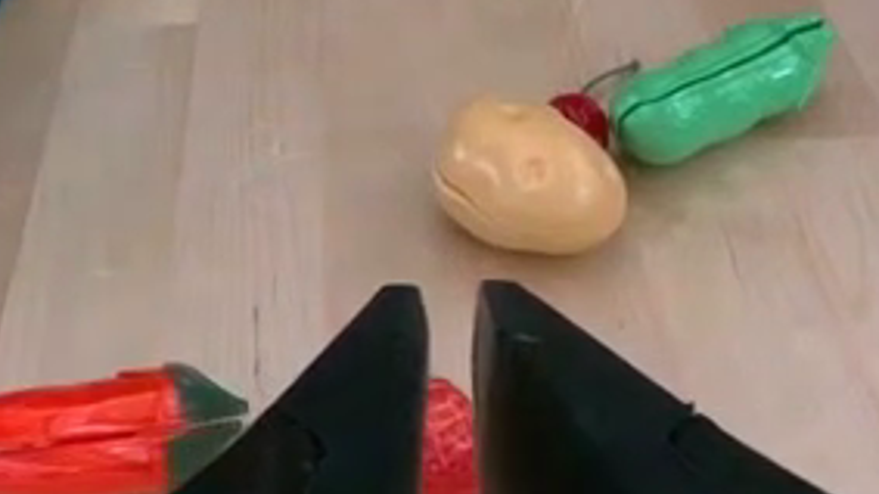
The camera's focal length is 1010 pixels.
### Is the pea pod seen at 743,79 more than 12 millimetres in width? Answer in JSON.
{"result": true}

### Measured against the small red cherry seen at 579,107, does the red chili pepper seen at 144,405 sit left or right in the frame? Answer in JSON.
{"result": "left"}

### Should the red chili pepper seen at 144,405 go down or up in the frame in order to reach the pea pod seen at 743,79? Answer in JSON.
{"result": "up"}

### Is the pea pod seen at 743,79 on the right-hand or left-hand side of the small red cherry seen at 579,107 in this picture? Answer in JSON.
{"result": "right"}

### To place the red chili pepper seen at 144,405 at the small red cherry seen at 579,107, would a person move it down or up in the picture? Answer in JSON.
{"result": "up"}

